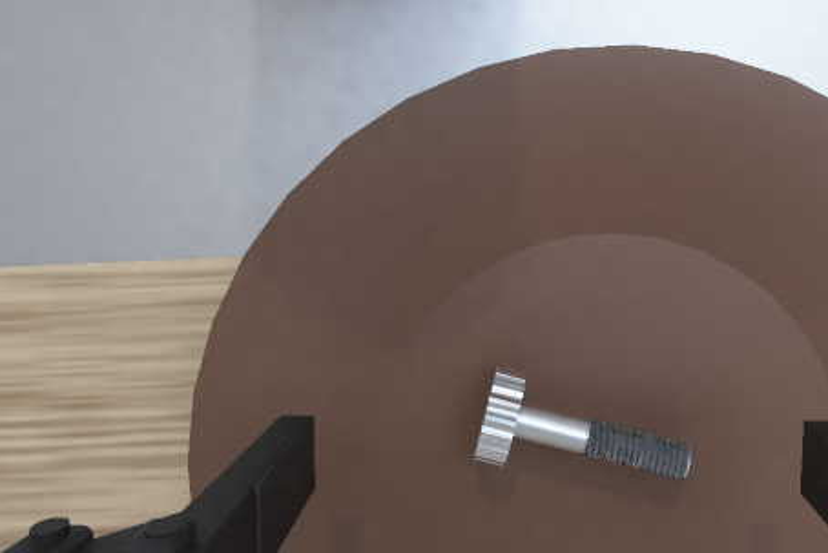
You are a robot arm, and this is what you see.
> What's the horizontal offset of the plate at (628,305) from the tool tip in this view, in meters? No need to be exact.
0.02 meters to the right
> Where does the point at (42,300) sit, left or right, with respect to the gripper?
left
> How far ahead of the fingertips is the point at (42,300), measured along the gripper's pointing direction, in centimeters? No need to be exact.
5 centimeters
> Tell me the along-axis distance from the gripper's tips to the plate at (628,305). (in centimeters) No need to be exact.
5 centimeters
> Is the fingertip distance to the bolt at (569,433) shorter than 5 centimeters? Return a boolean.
true
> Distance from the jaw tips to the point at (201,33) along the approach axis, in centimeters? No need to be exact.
5 centimeters
